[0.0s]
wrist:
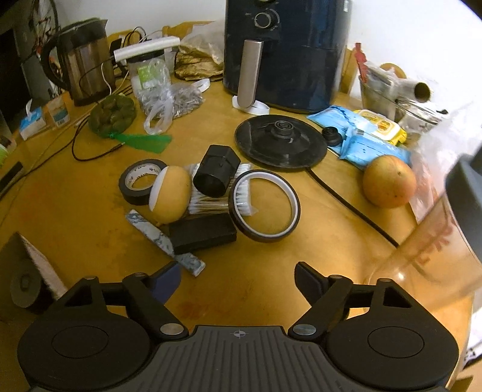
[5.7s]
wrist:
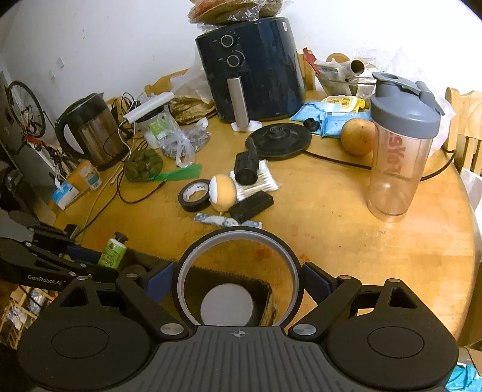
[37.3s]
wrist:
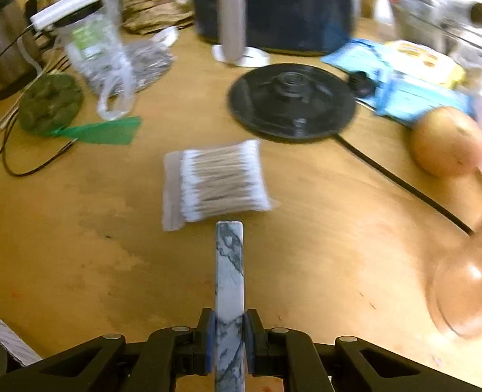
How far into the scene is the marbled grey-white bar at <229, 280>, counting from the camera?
14.6 cm
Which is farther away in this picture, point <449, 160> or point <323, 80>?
point <323, 80>
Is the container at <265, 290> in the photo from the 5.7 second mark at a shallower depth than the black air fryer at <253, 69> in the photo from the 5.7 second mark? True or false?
true
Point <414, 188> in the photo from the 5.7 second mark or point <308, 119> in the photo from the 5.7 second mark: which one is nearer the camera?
point <414, 188> in the photo from the 5.7 second mark
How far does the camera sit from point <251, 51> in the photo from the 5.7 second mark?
43.8 cm
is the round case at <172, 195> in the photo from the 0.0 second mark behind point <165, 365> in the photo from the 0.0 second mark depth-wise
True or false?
true
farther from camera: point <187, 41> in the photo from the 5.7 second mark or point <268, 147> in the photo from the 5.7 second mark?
point <187, 41> in the photo from the 5.7 second mark
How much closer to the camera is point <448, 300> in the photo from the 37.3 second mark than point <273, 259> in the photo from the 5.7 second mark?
11.6 cm
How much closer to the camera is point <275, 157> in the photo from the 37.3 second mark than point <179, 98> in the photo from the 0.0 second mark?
10.2 cm
